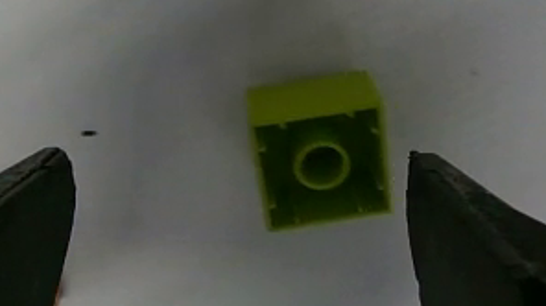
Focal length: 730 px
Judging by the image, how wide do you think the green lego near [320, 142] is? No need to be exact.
3 cm
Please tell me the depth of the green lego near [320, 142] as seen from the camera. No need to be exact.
17 cm
